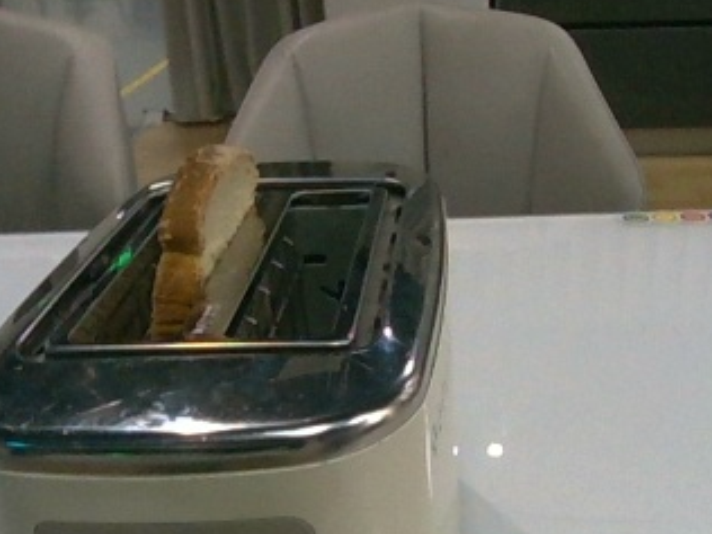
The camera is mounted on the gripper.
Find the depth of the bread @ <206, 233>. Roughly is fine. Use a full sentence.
From the viewpoint of this photo, the bread @ <206, 233> is 340 mm away.
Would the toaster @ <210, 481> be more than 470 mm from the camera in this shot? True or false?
False
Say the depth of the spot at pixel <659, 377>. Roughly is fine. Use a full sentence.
From the viewpoint of this photo, the spot at pixel <659, 377> is 601 mm away.
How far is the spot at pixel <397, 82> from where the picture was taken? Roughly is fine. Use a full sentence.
Seen from the camera, the spot at pixel <397, 82> lies at a depth of 1058 mm.
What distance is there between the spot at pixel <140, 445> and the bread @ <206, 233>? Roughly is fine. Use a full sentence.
Taking depth into account, the spot at pixel <140, 445> and the bread @ <206, 233> are 107 mm apart.
